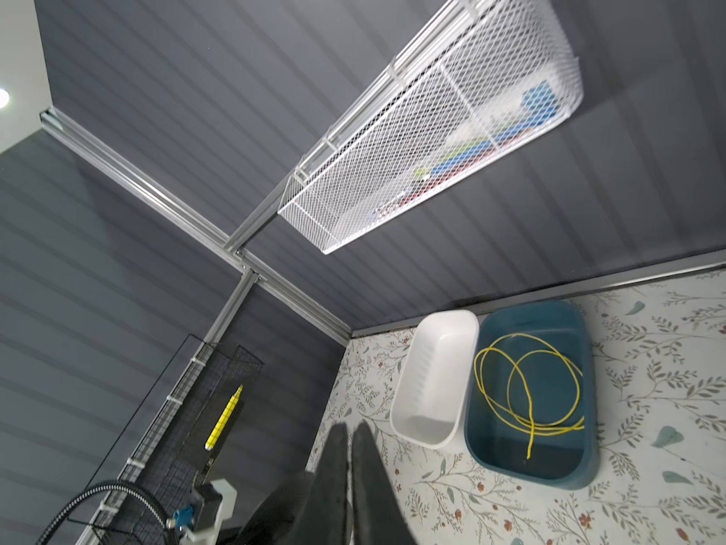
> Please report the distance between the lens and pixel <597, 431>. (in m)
Roughly 0.421m
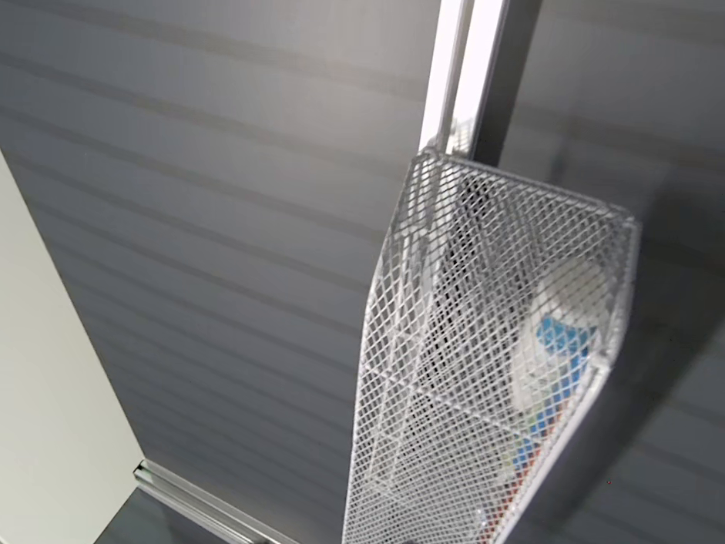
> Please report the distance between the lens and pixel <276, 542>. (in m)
Roughly 0.905m
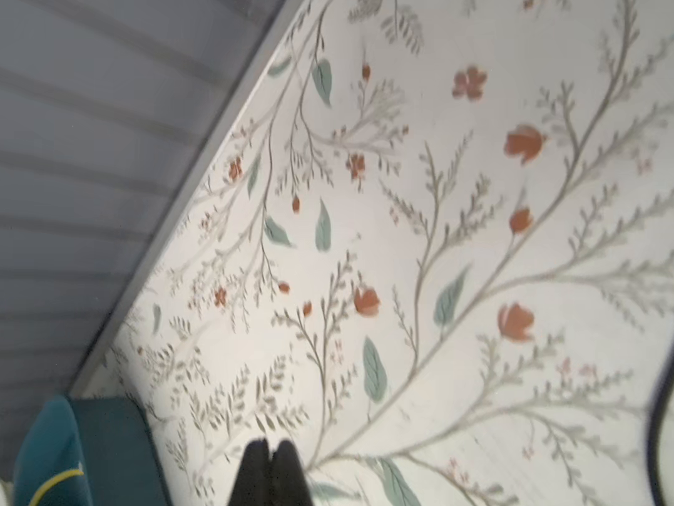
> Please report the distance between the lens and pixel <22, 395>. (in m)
Roughly 0.457m
